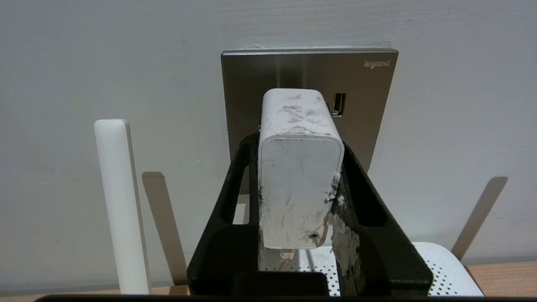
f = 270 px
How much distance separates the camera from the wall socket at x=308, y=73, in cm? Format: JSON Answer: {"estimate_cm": 14.0}
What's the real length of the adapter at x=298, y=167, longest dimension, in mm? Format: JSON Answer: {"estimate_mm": 73}
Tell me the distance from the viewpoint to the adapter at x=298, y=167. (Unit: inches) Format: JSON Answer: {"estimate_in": 4.0}
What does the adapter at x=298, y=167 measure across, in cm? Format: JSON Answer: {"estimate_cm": 3.1}
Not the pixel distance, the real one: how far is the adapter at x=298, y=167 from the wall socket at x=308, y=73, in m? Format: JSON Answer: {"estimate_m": 0.061}
